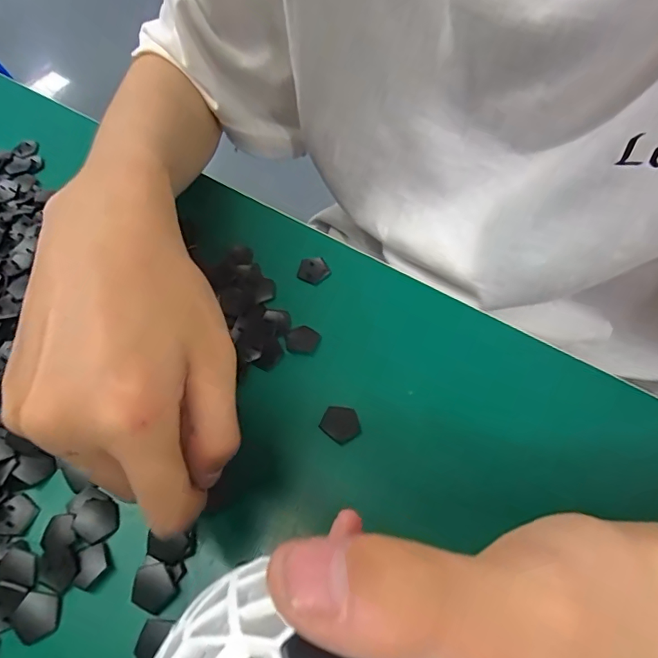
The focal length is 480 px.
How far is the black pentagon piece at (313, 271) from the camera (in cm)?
29.1
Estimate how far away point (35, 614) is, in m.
0.20
